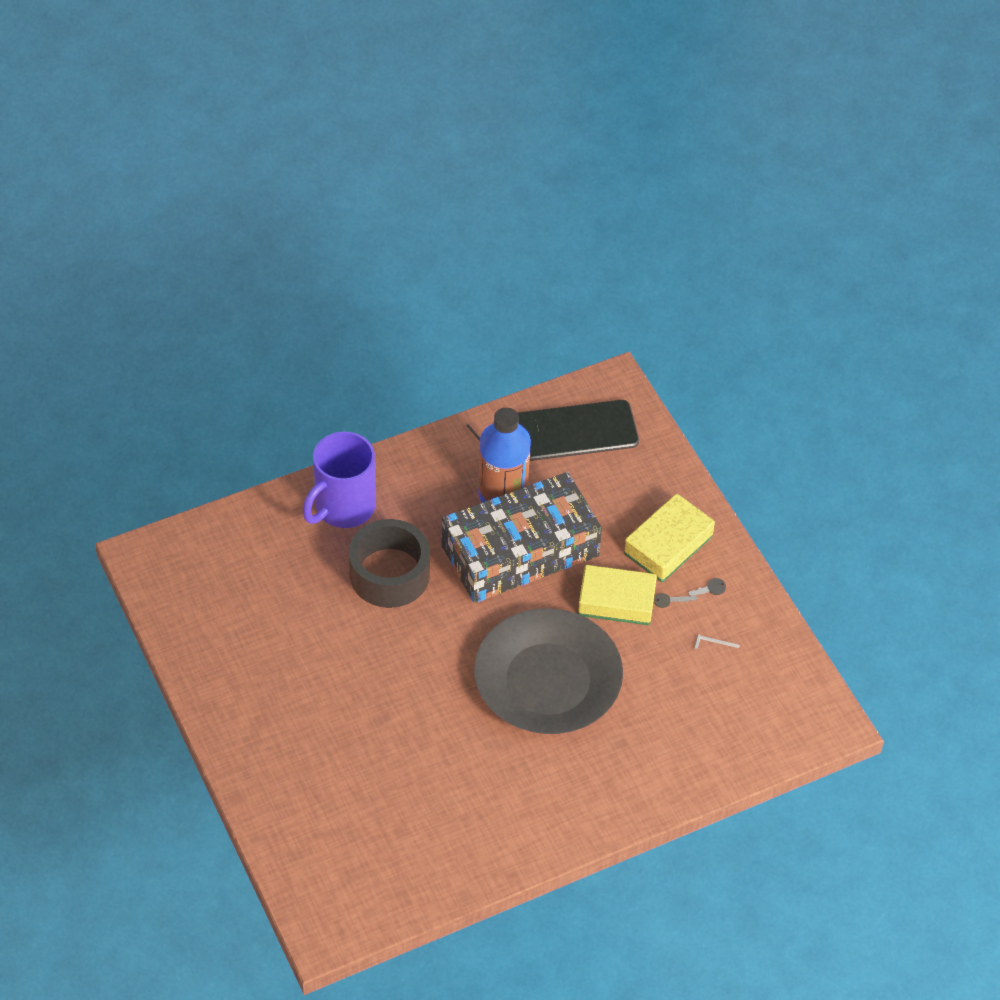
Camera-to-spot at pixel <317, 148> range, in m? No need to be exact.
Depth: 4.6 m.
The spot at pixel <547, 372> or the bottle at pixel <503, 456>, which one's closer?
That would be the bottle at pixel <503, 456>.
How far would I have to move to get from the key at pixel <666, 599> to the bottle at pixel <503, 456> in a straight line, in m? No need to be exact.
Roughly 0.3 m in a straight line.
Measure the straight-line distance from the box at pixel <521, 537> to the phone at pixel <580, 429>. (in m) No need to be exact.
They're about 0.2 m apart.
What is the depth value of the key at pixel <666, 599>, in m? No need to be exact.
I'd estimate 3.1 m.
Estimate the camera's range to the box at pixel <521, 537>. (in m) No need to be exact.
About 3.1 m from the camera.
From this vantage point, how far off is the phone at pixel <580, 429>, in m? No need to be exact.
I'd estimate 3.3 m.
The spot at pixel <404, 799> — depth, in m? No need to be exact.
It's 3.0 m away.
